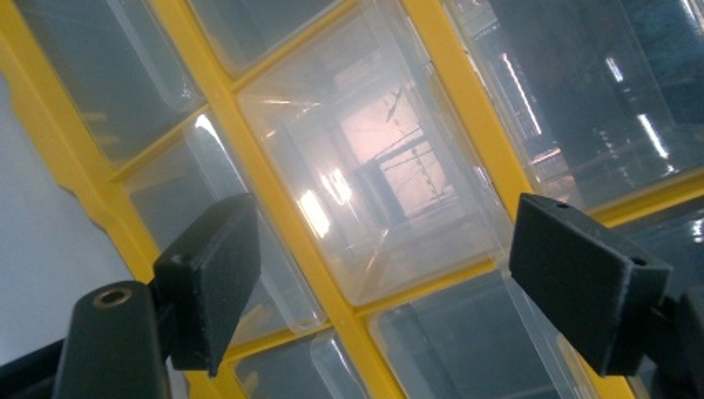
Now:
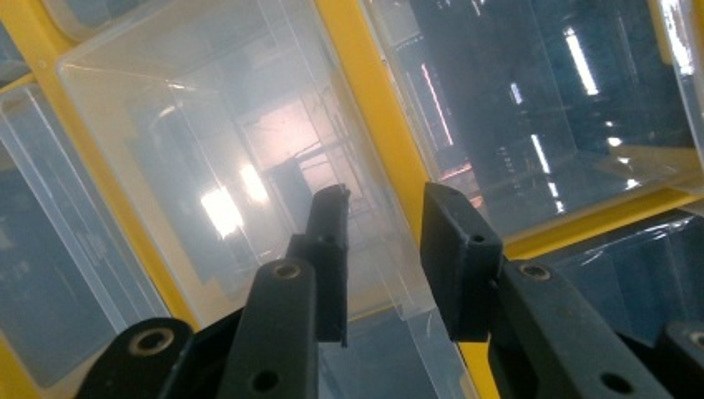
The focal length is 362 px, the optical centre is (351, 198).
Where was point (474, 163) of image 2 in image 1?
[563, 146]
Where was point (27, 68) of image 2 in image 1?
[205, 100]
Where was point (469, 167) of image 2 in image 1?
[558, 150]
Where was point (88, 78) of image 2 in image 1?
[244, 102]
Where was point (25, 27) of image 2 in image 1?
[205, 72]
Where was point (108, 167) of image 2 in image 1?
[260, 167]
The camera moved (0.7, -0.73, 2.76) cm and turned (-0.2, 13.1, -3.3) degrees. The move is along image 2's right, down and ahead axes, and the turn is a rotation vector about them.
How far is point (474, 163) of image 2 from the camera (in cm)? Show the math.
In image 1: (563, 146)
Lens distortion: small
With the camera's turn undone = (563, 146) rotated by (0.2, -13.1, 3.3) degrees = (466, 159)
Shift in x = 466 - 474 = -8 px, too small to triangulate
Depth ≈ 18.9 cm
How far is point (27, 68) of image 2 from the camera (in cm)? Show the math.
In image 1: (205, 100)
Lens distortion: small
With the camera's turn undone = (205, 100) rotated by (0.2, -13.1, 3.3) degrees = (104, 74)
Shift in x = 104 - 27 = 77 px
Pixels from centre = 104 - 351 = -247 px
Depth = (focal length × move right - pixels from centre × move ahead) / shift = (362 × 0.7 - (-247) × 2.76) / 77 = (253.4 - (-681.72)) / 77 = 935.12 / 77 = 12.1 cm
